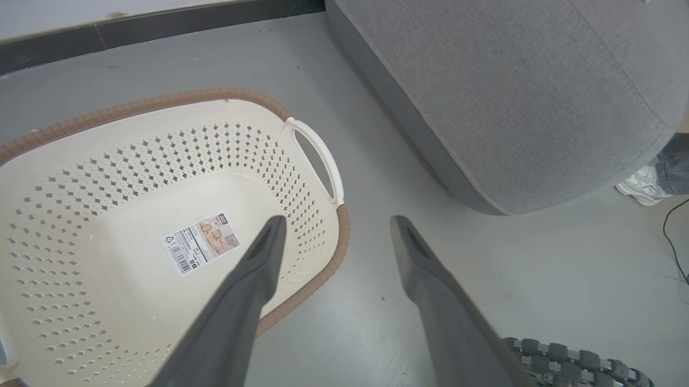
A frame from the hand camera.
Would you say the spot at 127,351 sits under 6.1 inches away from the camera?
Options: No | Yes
No
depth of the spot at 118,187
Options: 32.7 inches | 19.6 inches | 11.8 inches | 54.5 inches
11.8 inches
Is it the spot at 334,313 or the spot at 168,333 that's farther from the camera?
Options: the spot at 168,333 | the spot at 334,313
the spot at 334,313
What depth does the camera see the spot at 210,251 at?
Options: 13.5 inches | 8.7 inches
13.5 inches
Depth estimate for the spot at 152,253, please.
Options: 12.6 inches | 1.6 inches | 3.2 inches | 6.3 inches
12.6 inches
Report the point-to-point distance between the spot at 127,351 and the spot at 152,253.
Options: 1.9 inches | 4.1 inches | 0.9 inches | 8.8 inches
4.1 inches
